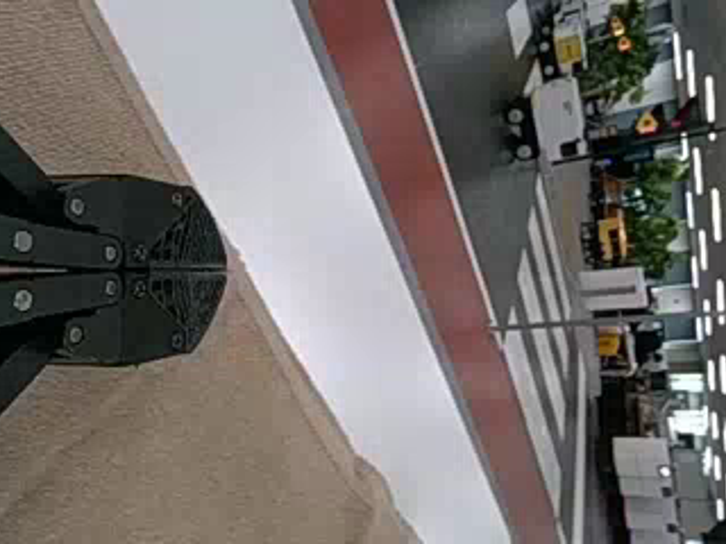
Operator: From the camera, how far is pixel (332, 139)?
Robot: Approx. 1.3 feet
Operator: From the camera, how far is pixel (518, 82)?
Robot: Approx. 19.4 feet
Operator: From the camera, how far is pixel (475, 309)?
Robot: Approx. 10.7 feet
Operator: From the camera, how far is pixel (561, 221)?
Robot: Approx. 23.3 feet
